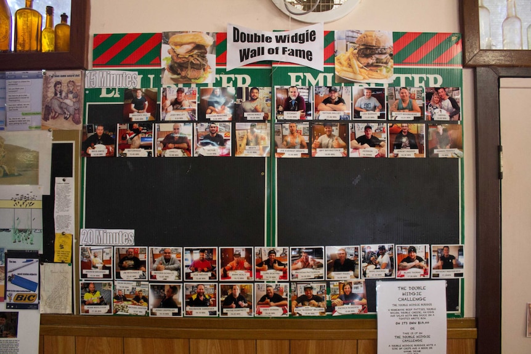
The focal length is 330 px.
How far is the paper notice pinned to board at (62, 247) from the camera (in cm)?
143.8
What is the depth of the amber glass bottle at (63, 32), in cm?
147.7
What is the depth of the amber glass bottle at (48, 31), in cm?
148.3
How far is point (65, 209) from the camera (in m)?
1.439
